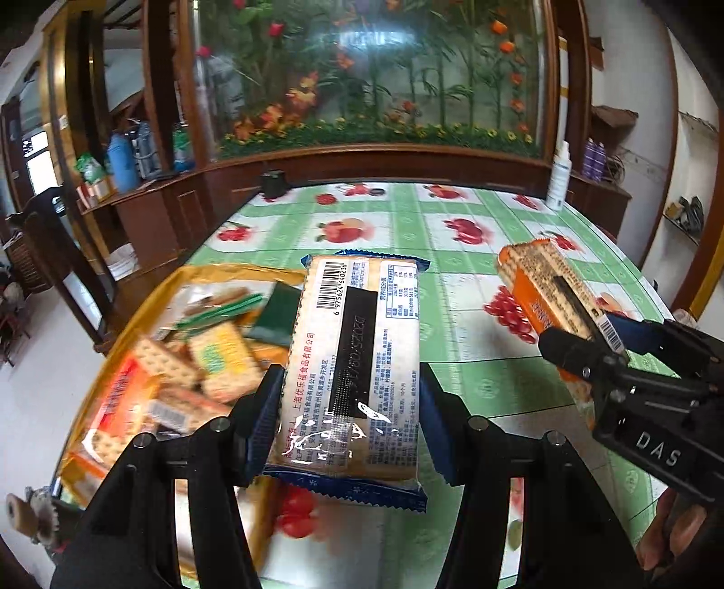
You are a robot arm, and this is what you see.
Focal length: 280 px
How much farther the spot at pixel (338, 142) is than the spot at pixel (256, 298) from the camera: 90.3 centimeters.
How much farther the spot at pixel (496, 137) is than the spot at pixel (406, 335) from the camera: 95.3 centimeters.
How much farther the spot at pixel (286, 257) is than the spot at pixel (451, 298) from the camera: 8.7 centimeters.
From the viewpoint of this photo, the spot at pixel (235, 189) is 126.1 centimeters away.
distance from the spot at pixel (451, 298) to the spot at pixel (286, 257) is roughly 22.9 centimeters
